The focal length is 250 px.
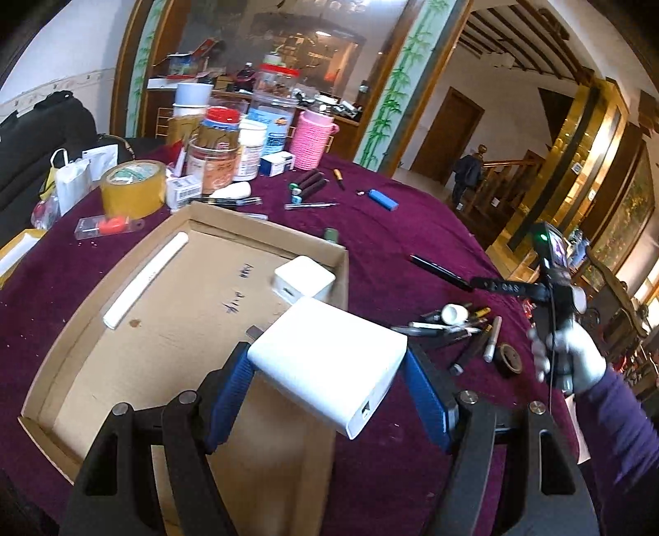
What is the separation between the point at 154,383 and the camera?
0.147 metres

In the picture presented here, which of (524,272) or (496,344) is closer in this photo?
(496,344)

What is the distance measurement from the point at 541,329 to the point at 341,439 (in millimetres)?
264

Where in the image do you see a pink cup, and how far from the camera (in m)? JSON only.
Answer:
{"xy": [312, 139], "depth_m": 0.507}

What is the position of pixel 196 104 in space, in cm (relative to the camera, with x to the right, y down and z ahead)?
(-24.0, -31.7, 33.7)

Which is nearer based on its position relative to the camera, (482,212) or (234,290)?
(234,290)

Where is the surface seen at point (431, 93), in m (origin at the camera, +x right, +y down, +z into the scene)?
(0.549, -0.982, 1.006)

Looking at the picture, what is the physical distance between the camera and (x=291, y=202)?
422 mm

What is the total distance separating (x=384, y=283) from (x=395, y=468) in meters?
0.240

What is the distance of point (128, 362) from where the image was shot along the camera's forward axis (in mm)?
147

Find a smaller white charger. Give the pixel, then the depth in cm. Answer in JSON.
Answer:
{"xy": [303, 280], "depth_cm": 25.1}

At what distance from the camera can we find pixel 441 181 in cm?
476.2

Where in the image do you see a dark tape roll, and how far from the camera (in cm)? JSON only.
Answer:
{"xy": [509, 360], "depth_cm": 30.5}

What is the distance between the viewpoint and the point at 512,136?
3.663 meters

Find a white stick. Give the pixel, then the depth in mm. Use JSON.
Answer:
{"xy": [144, 276], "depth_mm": 200}

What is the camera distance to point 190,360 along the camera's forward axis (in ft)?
0.565

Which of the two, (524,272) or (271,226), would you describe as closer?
(271,226)

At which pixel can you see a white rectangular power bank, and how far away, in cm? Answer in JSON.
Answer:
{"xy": [329, 362], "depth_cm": 9.5}

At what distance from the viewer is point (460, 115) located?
3.739 meters

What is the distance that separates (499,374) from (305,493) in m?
0.311

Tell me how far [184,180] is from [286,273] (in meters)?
0.225

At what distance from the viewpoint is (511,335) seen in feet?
1.206

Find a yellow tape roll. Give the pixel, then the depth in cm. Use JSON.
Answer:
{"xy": [133, 187], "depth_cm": 24.2}
